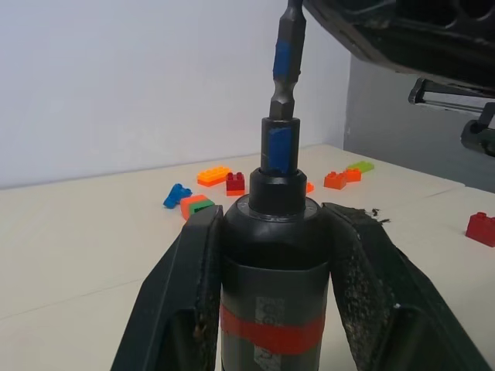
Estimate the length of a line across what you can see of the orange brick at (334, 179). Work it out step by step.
True span: about 3.9 cm
Edges: (324, 178), (346, 182)
Apparent span = sqrt((346 - 324)^2 + (182 - 178)^2) = 22 px
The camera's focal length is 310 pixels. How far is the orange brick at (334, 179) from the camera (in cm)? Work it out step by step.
Distance from the camera = focal length * true span / apparent span = 310 * 3.9 / 22 = 55.0 cm
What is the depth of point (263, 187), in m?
0.083
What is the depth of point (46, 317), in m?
0.258
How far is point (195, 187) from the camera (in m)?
0.562
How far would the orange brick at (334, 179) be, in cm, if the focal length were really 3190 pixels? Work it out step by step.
Distance from the camera = focal length * true span / apparent span = 3190 * 3.9 / 22 = 565.5 cm
